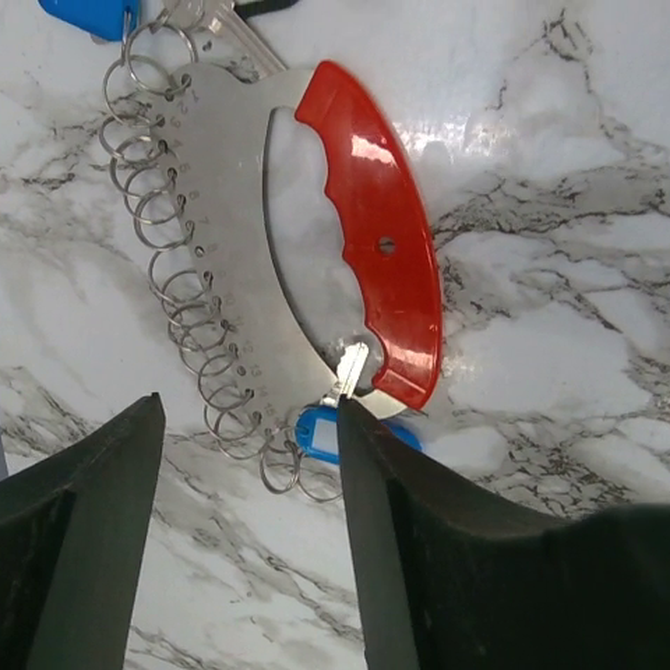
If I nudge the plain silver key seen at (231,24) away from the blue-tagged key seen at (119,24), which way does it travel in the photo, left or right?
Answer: right
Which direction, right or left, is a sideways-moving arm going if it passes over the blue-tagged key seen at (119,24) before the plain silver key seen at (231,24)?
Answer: right
